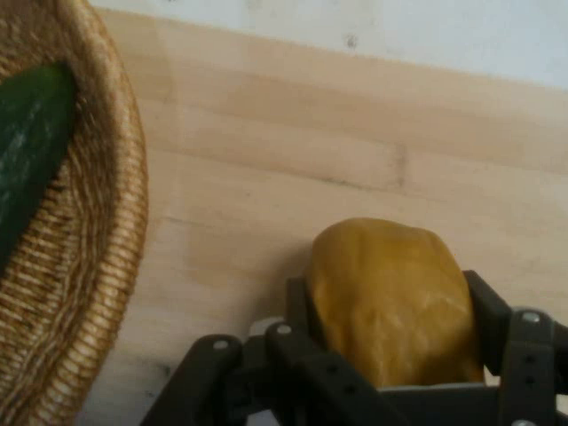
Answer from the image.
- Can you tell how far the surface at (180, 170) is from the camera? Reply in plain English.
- Its depth is about 8.6 inches.
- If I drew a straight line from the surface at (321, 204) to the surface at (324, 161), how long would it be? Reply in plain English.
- Around 0.8 inches, point to point.
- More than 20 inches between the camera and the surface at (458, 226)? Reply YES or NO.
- NO
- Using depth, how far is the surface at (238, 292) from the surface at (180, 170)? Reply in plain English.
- ~2.2 inches
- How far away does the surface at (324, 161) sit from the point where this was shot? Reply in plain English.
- Maybe 8.7 inches.
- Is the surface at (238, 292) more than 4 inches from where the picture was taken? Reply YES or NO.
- YES
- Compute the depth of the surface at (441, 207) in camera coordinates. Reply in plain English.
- Approximately 8.5 inches.
